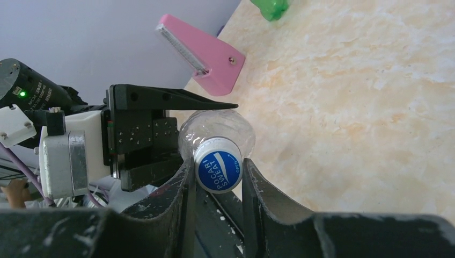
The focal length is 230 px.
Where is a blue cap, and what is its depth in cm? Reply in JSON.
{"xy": [218, 171], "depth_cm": 13.5}
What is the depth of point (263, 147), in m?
0.395
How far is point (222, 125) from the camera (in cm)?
19.4
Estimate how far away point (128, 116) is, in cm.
20.8
